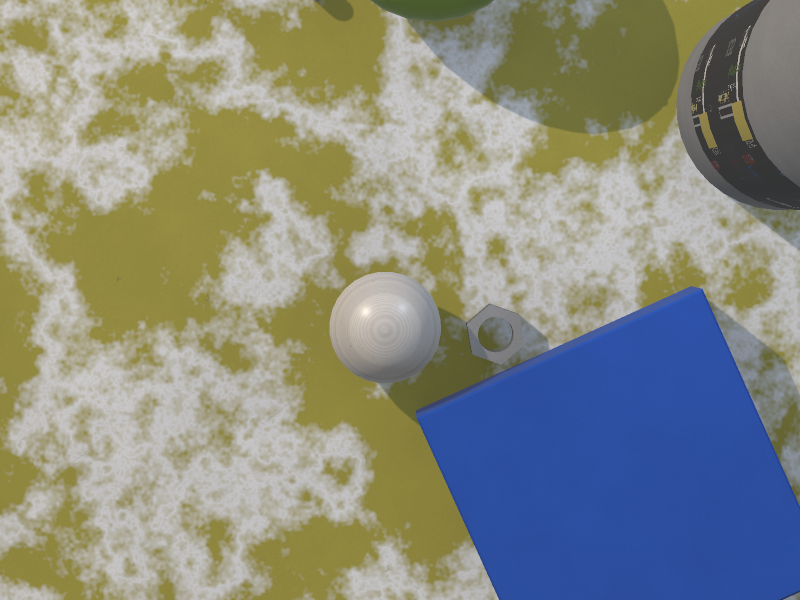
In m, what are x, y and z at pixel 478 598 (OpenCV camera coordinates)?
(0.029, 0.110, 0.794)

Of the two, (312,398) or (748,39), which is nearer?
(748,39)

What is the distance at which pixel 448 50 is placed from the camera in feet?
2.579

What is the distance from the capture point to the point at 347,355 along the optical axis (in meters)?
0.758

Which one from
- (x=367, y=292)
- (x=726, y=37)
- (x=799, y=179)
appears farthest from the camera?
(x=367, y=292)

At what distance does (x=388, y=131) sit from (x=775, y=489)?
18.9 centimetres

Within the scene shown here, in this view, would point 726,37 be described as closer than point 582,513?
Yes

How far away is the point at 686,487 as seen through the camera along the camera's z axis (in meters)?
0.761

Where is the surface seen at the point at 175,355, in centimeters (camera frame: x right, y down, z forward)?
(-8.2, 2.0, 79.0)

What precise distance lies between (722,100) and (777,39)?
8.1 centimetres

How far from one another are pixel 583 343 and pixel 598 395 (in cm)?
1.9

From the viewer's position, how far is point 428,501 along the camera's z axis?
0.792 m

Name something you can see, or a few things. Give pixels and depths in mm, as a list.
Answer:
- ball [385, 327]: 750 mm

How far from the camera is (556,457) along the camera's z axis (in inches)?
29.96

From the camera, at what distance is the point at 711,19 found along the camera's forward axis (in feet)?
2.578

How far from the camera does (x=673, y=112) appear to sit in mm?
787

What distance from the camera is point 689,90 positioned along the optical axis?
753 mm

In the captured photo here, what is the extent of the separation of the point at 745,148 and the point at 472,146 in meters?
0.147
